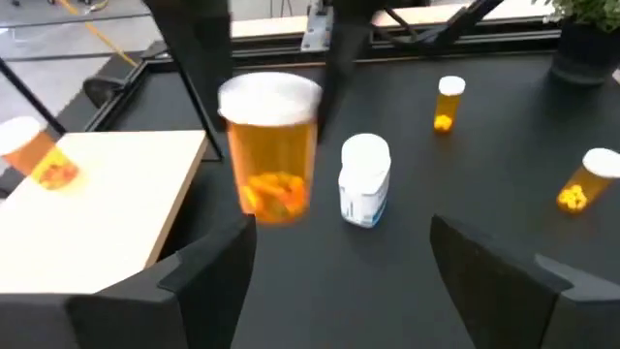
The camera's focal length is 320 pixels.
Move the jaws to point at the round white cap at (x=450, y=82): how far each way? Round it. Right: 0.14 m; up: 0.04 m
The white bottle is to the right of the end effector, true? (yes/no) Yes
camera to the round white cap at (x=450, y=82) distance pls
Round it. 0.35 m
